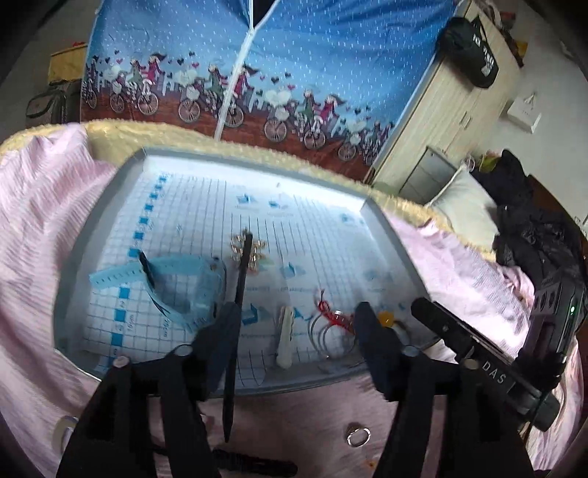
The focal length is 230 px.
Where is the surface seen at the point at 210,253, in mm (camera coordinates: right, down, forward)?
(-77, 6, 194)

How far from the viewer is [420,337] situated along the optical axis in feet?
0.681

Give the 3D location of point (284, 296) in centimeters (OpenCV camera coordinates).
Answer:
(-0.9, 4.3, 19.9)

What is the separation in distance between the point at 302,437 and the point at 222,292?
11.9cm

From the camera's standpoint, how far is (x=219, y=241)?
20.9 centimetres

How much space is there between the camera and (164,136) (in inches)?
12.06

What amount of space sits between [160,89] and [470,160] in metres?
1.706

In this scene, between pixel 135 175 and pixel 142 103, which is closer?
pixel 135 175

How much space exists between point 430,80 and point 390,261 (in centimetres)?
110.3

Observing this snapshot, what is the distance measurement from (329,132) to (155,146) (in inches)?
31.97

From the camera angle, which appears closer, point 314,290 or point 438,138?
point 314,290

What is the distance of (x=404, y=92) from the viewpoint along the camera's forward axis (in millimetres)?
763

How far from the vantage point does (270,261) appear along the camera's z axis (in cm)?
21.9

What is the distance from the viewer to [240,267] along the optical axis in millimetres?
179

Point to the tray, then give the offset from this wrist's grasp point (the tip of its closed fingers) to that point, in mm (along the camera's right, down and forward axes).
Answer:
[389,235], offset (136, -52, 175)

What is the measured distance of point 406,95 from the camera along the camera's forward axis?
0.780m

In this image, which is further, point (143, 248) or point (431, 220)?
point (431, 220)

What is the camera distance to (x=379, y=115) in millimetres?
841
